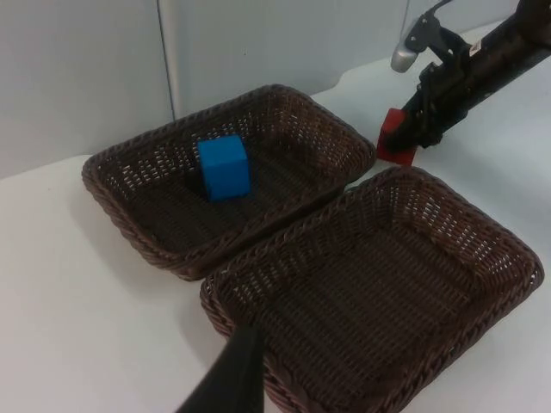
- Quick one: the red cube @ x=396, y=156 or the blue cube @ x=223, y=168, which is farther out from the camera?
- the red cube
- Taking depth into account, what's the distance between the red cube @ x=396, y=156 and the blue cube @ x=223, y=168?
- 23.3 centimetres
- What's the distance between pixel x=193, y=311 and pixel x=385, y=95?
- 46.1 centimetres
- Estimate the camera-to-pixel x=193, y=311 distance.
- 52.8 centimetres
